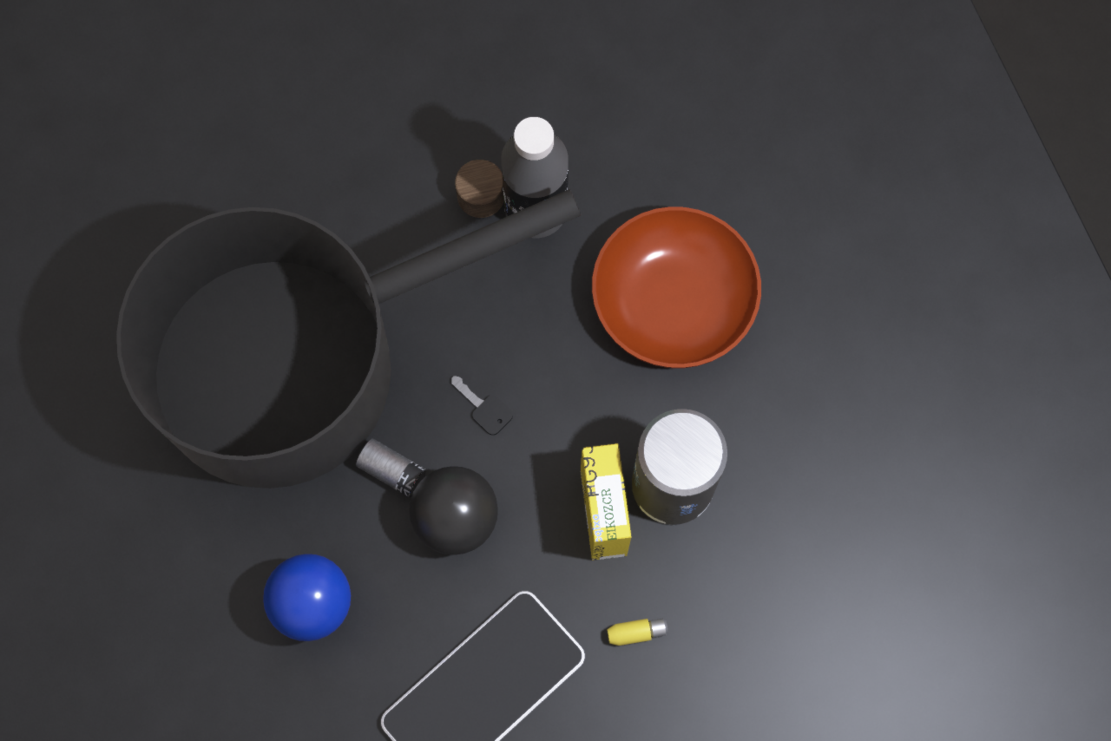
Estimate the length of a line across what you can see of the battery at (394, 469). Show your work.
Physical size ≈ 5.1 cm
Endpoints: (362, 451), (418, 483)
Size in pixels = √((418 - 362)² + (483 - 451)²) = 64 px
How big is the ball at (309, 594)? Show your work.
Physical size ≈ 6.5 cm
Endpoints: (276, 628), (337, 567)
Size in pixels = √((337 - 276)² + (628 - 567)²) = 86 px
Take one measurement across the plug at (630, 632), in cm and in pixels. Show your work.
Physical size ≈ 4.6 cm
Endpoints: (609, 636), (667, 626)
Size in pixels = √((667 - 609)² + (636 - 626)²) = 59 px
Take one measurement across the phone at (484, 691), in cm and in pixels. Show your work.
Physical size ≈ 7.4 cm
Endpoints: (450, 653), (515, 725)
Size in pixels = √((515 - 450)² + (725 - 653)²) = 97 px
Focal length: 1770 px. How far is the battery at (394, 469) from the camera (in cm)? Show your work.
Distance = focal length × physical size / size in pixels = 1770 × 5.1 / 64 = 141.0 cm
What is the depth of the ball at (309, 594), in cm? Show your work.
Distance = focal length × physical size / size in pixels = 1770 × 6.5 / 86 = 133.8 cm
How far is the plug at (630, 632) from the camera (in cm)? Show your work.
Distance = focal length × physical size / size in pixels = 1770 × 4.6 / 59 = 138.0 cm
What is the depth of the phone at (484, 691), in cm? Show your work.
Distance = focal length × physical size / size in pixels = 1770 × 7.4 / 97 = 135.0 cm
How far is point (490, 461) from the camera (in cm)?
142.7
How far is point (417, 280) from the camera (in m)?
1.35
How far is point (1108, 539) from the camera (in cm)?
141.0
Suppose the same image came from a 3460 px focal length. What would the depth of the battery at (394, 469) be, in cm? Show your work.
Distance = focal length × physical size / size in pixels = 3460 × 5.1 / 64 = 275.7 cm
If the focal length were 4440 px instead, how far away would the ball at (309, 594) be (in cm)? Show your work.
Distance = focal length × physical size / size in pixels = 4440 × 6.5 / 86 = 335.6 cm
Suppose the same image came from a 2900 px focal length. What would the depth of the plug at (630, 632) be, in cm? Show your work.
Distance = focal length × physical size / size in pixels = 2900 × 4.6 / 59 = 226.1 cm
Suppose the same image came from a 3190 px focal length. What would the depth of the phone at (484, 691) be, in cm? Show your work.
Distance = focal length × physical size / size in pixels = 3190 × 7.4 / 97 = 243.4 cm
